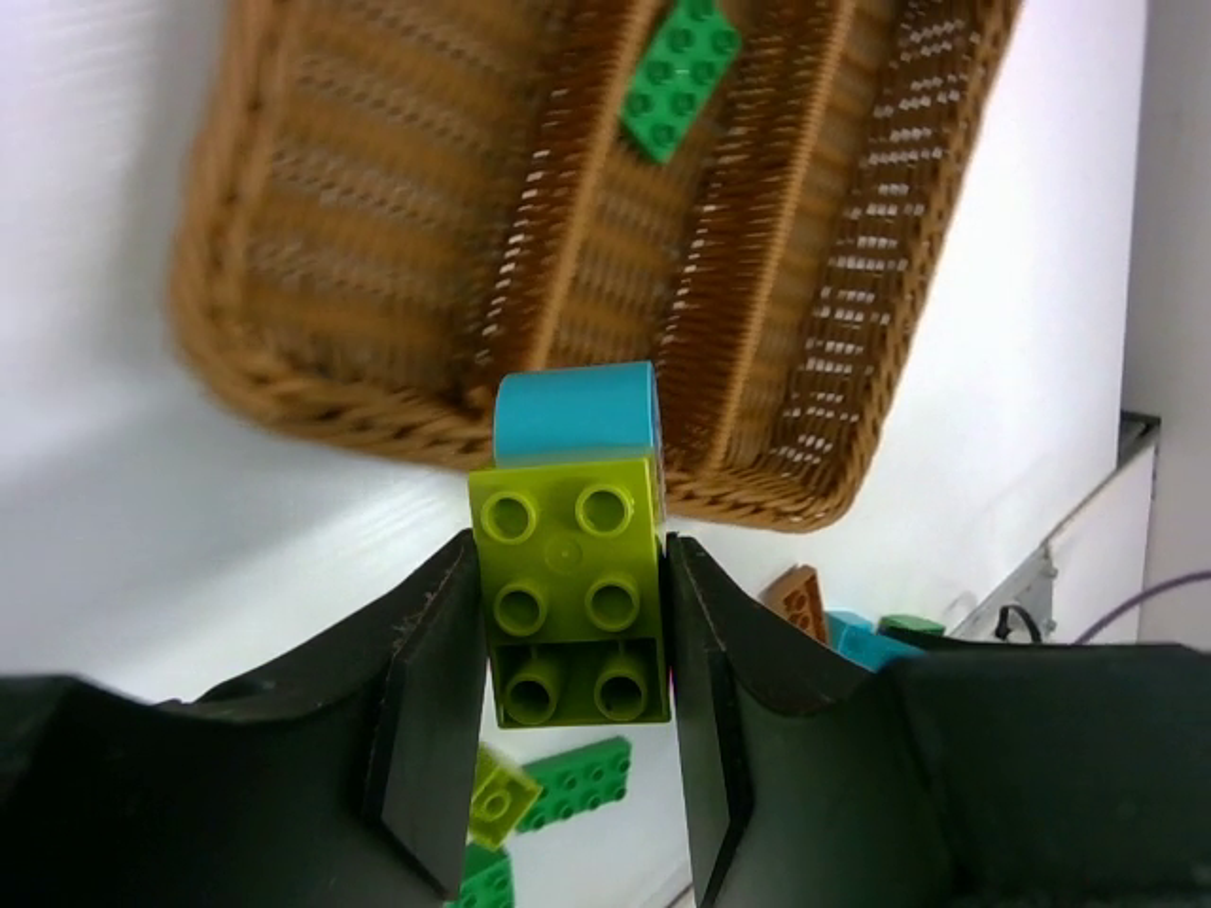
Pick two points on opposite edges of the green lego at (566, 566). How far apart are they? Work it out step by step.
Real size ≈ 4.8 cm
Opposite edges: (560, 463), (577, 724)
Size in the image = √((577 - 560)² + (724 - 463)²) = 262 px
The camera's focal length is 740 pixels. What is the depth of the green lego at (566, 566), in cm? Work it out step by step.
Distance = focal length · real size / size in the image = 740 · 4.8 / 262 = 13.6 cm
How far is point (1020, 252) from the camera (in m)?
0.502
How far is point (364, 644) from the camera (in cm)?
8.9
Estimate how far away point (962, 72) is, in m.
0.335
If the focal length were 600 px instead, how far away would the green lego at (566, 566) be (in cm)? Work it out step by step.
Distance = focal length · real size / size in the image = 600 · 4.8 / 262 = 11.0 cm
